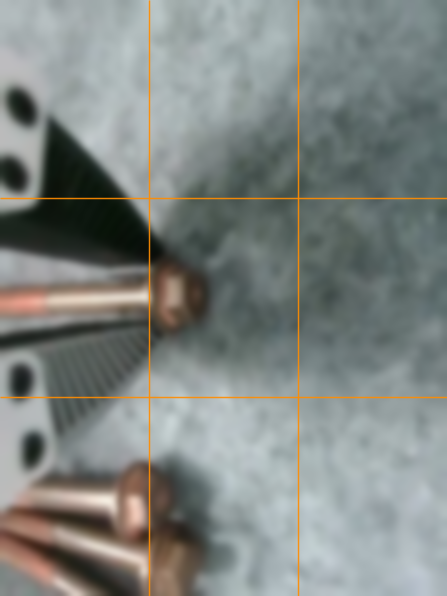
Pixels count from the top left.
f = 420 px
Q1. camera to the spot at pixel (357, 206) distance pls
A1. 0.101 m

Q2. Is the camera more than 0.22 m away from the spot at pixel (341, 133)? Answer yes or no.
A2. No

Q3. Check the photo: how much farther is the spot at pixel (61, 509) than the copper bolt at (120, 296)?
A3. 0.026 m

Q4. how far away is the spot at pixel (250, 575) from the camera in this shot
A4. 0.122 m

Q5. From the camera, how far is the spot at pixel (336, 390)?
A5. 0.108 m

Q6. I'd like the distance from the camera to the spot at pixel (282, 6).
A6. 0.100 m

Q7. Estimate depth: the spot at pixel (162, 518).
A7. 0.116 m

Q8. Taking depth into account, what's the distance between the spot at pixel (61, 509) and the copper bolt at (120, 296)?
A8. 0.075 m

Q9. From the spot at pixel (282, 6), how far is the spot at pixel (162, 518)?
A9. 0.135 m

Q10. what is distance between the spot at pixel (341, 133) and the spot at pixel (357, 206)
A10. 0.018 m

